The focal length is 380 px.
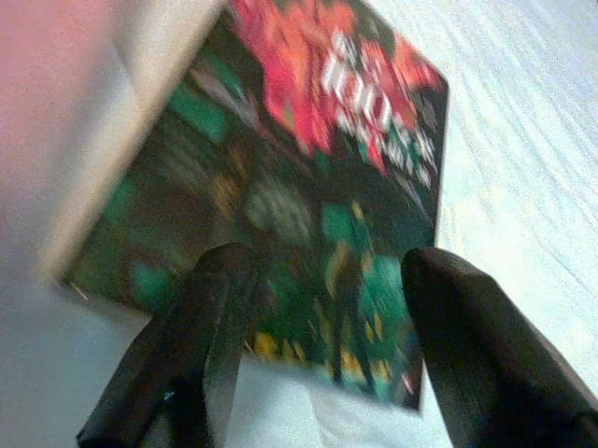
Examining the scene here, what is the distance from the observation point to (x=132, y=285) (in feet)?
0.36

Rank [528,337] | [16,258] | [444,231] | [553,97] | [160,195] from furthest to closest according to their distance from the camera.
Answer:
[553,97]
[444,231]
[160,195]
[16,258]
[528,337]

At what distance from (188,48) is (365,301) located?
12.4 cm

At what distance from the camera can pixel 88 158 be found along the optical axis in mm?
118

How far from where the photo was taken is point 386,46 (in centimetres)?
22.9

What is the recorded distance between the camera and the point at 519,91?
33.9 cm

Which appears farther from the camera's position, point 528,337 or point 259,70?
point 259,70

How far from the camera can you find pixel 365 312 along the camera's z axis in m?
0.15

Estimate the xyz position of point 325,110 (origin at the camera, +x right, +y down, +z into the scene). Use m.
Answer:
(0.010, -0.054, 0.179)

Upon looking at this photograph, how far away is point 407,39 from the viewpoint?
254 mm

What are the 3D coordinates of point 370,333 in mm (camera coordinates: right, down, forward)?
(27, 44, 153)

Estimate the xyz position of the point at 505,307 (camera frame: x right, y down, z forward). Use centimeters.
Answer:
(3.6, 1.5, 6.8)

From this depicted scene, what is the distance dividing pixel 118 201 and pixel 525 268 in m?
0.24

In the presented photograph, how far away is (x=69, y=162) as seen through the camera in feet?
0.38

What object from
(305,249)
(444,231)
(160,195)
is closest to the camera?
(160,195)

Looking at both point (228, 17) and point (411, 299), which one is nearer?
point (411, 299)

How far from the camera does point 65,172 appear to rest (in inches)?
4.49

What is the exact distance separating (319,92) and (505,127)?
192mm

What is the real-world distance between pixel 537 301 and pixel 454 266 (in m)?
0.20

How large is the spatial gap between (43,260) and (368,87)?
168mm

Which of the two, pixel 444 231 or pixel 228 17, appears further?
pixel 444 231

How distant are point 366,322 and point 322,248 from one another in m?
0.04

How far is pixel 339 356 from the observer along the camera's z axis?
0.14 meters
